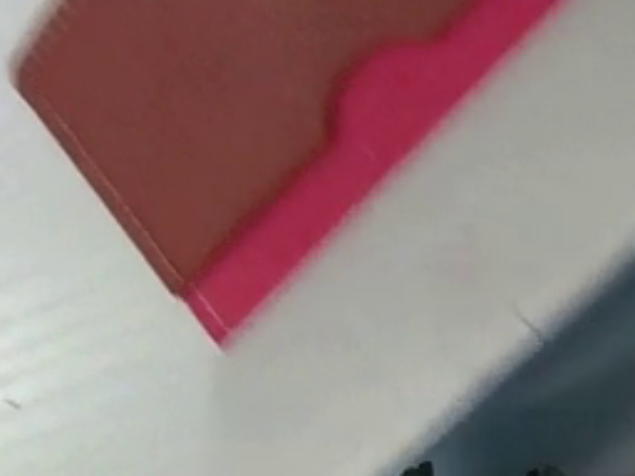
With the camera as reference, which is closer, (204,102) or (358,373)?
(358,373)

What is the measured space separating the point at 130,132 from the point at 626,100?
0.363ft

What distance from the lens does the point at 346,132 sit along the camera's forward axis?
187 mm

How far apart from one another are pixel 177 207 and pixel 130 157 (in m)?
0.014

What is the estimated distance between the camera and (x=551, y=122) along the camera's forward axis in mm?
130

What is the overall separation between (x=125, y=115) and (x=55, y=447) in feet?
0.212

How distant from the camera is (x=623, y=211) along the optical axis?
115 millimetres

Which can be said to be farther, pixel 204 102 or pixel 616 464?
pixel 204 102

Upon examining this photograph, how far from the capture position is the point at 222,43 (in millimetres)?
200

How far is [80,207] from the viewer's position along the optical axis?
8.42 inches

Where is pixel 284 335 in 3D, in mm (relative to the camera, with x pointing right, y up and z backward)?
(-4, -14, -152)

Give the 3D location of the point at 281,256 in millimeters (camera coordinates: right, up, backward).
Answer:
(-6, -4, -191)

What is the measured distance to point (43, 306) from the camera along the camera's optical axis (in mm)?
216

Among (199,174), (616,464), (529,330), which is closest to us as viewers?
(529,330)

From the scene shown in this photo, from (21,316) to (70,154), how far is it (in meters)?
0.033

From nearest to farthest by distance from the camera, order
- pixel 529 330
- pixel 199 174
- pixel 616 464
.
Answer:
pixel 529 330 < pixel 616 464 < pixel 199 174

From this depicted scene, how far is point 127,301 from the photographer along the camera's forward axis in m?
0.208

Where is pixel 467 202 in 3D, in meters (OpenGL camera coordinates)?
(0.019, 0.004, -0.135)

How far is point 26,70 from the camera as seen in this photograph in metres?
0.221

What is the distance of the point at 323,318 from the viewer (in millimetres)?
147

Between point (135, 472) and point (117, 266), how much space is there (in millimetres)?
39

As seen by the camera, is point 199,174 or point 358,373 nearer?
point 358,373
